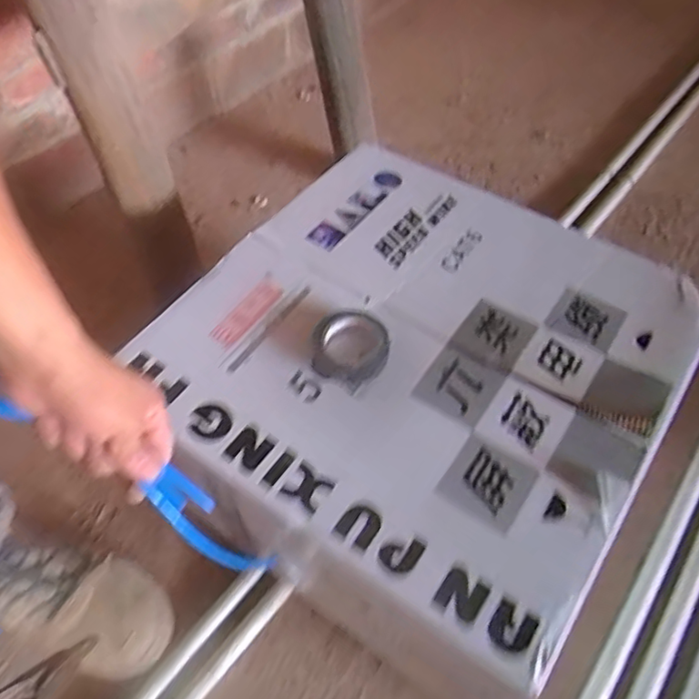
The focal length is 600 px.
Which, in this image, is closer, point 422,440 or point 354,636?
point 422,440

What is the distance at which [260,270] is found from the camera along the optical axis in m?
0.61

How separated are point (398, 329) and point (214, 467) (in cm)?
21.0

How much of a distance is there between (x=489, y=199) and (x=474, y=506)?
14.39 inches

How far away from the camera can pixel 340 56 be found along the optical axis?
0.97m

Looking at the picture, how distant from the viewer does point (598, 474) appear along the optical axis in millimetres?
476

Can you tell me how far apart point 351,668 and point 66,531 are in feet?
1.34

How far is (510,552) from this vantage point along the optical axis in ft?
1.44

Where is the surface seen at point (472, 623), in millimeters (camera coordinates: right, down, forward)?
(86, 190, 416)

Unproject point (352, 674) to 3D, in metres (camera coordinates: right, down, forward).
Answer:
(0.003, 0.332, 0.610)

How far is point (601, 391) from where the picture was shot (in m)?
0.52

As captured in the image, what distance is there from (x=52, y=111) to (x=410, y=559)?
1004 mm

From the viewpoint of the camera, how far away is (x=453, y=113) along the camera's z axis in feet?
4.60

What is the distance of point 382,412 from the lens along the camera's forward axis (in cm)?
51.4

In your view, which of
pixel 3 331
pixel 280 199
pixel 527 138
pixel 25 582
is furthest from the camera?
pixel 527 138

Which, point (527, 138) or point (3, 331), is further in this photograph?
point (527, 138)

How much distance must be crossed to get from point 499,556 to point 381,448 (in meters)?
0.12

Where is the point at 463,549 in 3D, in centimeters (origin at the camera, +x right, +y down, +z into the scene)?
(8.5, 14.8, 44.3)

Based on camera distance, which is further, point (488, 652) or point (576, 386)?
point (576, 386)

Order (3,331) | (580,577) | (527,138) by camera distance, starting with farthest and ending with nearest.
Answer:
(527,138) > (580,577) > (3,331)

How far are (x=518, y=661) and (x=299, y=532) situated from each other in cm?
17.6

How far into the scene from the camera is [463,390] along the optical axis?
52.5 centimetres

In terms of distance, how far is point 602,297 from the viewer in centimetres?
58.8
